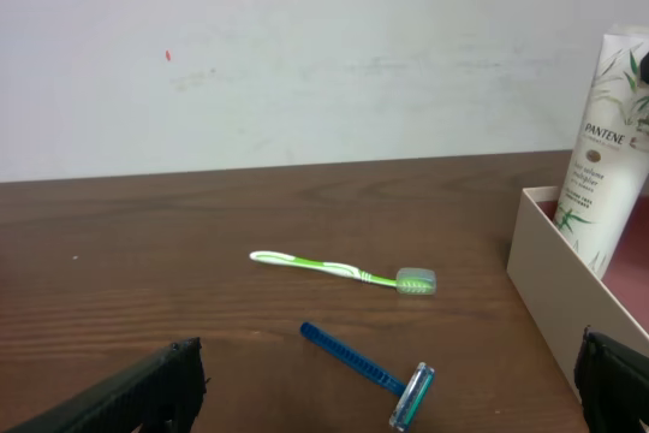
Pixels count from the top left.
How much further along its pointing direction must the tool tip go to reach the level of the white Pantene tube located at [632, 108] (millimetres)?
Along the tool axis, the white Pantene tube located at [632, 108] sits beyond the tool tip by 180 mm.

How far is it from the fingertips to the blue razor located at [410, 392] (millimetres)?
The blue razor located at [410, 392] sits 184 mm from the gripper's fingertips.

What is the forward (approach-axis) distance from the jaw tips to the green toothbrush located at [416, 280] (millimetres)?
Along the tool axis, the green toothbrush located at [416, 280] sits beyond the tool tip by 223 mm.

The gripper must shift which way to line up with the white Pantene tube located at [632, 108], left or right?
The white Pantene tube located at [632, 108] is positioned to the gripper's right.

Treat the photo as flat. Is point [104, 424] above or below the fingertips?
Point [104, 424] appears below the fingertips in the photo.

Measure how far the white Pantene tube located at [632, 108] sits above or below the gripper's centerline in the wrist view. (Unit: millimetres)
Aligning the fingers with the white Pantene tube located at [632, 108], as seen in the wrist camera, takes a vertical move of 26 mm up.

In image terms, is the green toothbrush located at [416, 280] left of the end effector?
no

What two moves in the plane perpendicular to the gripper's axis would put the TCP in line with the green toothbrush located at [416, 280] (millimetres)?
The alignment correction needed for the green toothbrush located at [416, 280] in the gripper's frame is 31 mm right and 136 mm down.

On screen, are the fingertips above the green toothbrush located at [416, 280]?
No.

